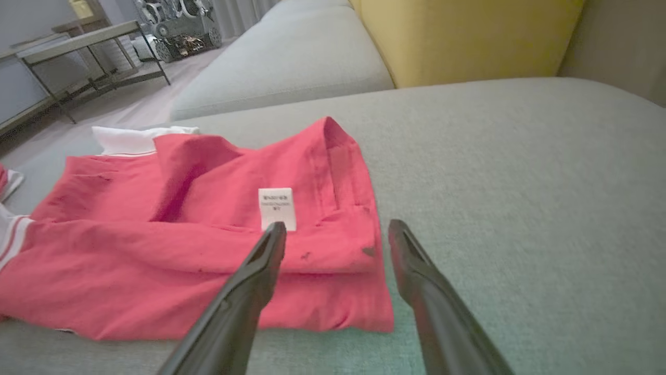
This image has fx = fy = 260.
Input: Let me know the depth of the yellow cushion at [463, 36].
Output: Its depth is about 0.452 meters.
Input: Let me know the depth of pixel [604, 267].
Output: Its depth is about 0.154 meters.
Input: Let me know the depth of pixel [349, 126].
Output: Its depth is about 0.307 meters.
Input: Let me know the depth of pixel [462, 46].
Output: Its depth is about 0.462 meters.
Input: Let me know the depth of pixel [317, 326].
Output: Its depth is about 0.150 meters.
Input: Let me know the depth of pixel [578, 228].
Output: Its depth is about 0.175 meters.
